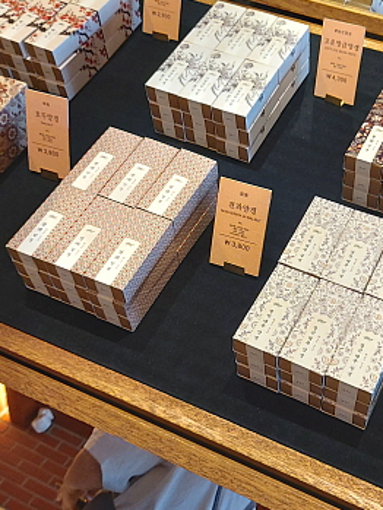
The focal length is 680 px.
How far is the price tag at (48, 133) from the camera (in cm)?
73.3
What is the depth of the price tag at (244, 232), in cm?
65.6
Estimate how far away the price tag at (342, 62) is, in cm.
80.3
